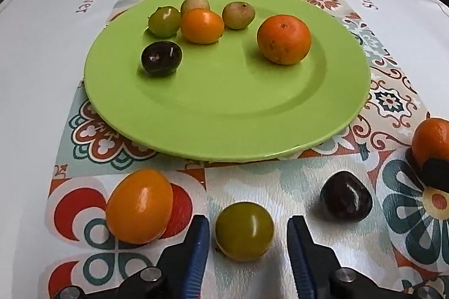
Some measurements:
> If the orange tomato at (139, 206) were moved slightly leftward in the frame, would it get farther from the small green tomato at (244, 231) in the image? Return JSON.
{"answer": "yes"}
> Viewed in portrait after an anticlockwise quarter-turn, does the orange tomato at (139, 206) lie toward the bottom or top? Return JSON.
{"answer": "bottom"}
> Would a coin placed midway between the small green tomato at (244, 231) and the dark plum be on the left of the dark plum in the photo? Return JSON.
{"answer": "yes"}
> For a person standing where the camera is and facing the same way, which hand, right or left, is farther from the dark plum? Return JSON.
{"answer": "left"}
